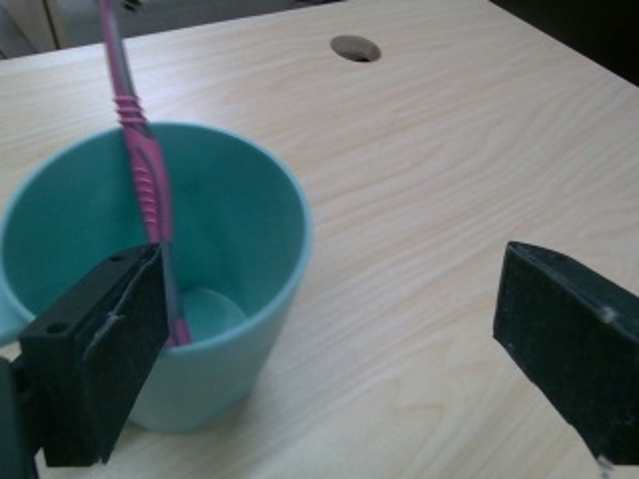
- Can you tell how far the teal ceramic mug located at (220, 244) is from the camera? Report lengths in centimeters.
- 19.2 cm
- How much distance separates the camera from the spot at (542, 416)? Report lengths in centimeters.
- 21.9 cm
- Could you estimate how far the spot at (224, 242) is from the camera? Report lengths in centimeters.
- 19.0 cm
- please estimate depth for the spot at (350, 236)
Report lengths in centimeters.
- 26.7 cm
- When you look at this photo, can you tell me which of the two, the spot at (248, 86) or the spot at (160, 454), is positioned farther away from the camera that took it?
- the spot at (248, 86)
